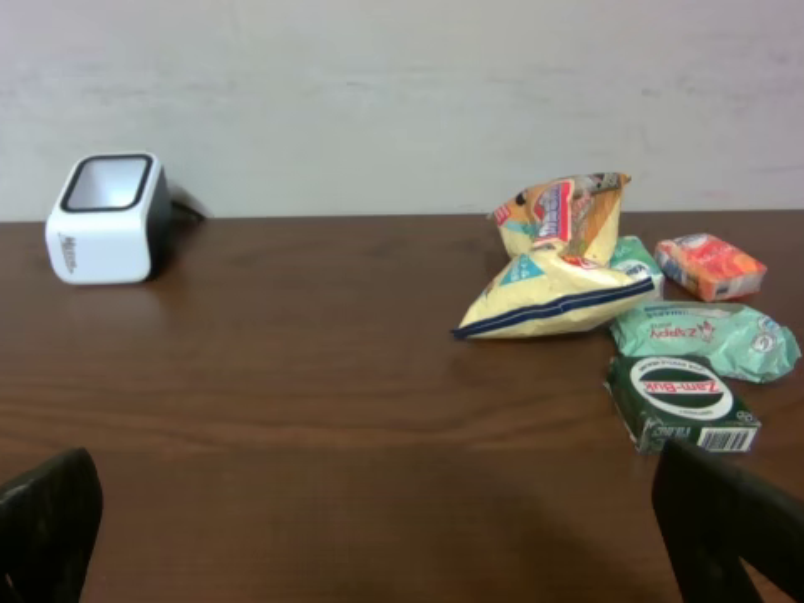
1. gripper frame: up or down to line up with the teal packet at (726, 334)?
down
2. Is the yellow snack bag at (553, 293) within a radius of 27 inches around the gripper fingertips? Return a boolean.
true
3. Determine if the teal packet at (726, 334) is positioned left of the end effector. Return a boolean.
false
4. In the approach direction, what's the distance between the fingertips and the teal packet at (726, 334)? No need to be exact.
approximately 26 centimetres
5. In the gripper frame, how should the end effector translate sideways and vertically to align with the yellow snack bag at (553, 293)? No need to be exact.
12 centimetres to the right, then 8 centimetres down
